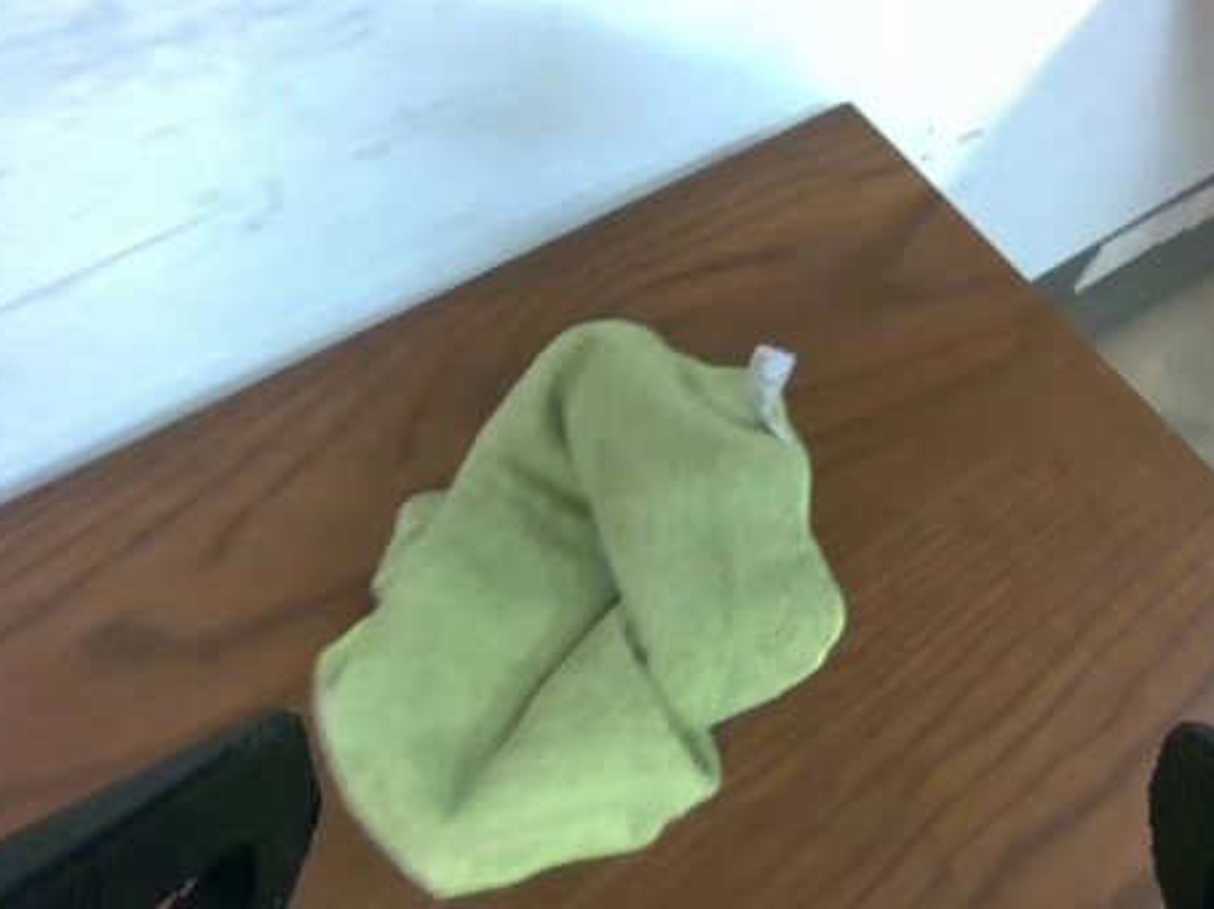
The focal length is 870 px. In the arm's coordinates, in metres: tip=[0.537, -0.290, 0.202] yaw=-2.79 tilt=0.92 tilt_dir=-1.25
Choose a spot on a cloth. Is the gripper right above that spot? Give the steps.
Cloth: pixel (611, 605)
Going straight down, the gripper lands at: (695, 878)
Offset right in the image ≈ -0.028 m
Offset up in the image ≈ 0.073 m
Image right, in the arm's axes = (cos(yaw), sin(yaw)) = (cos(-2.79), sin(-2.79)) = (-0.939, -0.344)
Image up, in the arm's axes = (-sin(yaw), cos(yaw)) = (0.344, -0.939)
Move = offset right * image right + offset up * image up = -0.028 * (-0.939, -0.344) + 0.073 * (0.344, -0.939) = (0.051, -0.059) m
New position = tip + move = (0.537, -0.290) + (0.051, -0.059) = (0.588, -0.349) m
Length of the move = sqrt(0.051^2 + (-0.059)^2) = 0.078 m
Lined up (within 0.02 m)? 0.078 >= 0.02, so no
